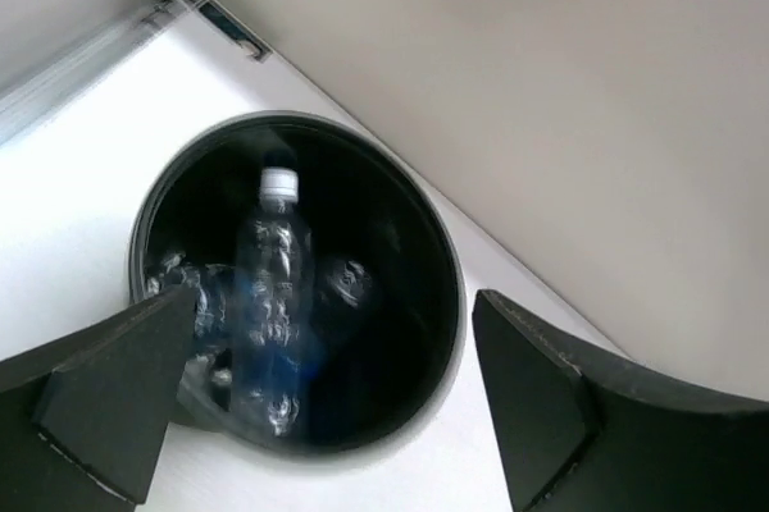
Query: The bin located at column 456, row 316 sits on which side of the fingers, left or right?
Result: Right
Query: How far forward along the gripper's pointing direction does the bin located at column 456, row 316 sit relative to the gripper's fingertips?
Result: 4.5 in
